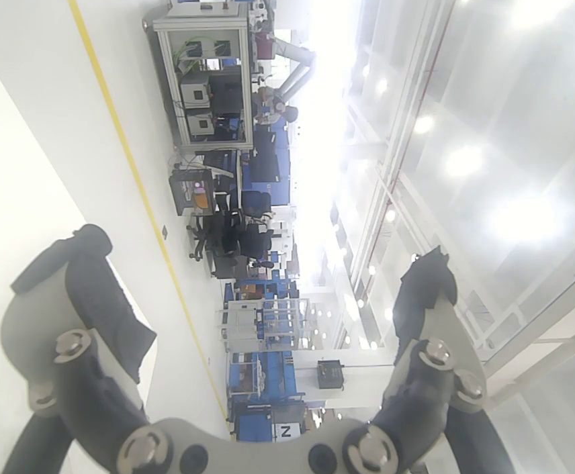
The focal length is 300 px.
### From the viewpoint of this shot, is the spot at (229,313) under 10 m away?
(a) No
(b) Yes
b

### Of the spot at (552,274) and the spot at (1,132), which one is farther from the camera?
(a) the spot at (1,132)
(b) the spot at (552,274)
b

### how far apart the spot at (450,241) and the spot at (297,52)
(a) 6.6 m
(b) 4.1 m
b

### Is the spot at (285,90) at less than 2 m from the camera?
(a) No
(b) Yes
a

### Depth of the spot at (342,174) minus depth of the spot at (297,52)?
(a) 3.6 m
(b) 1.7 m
a

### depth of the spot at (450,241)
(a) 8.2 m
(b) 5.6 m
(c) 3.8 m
b

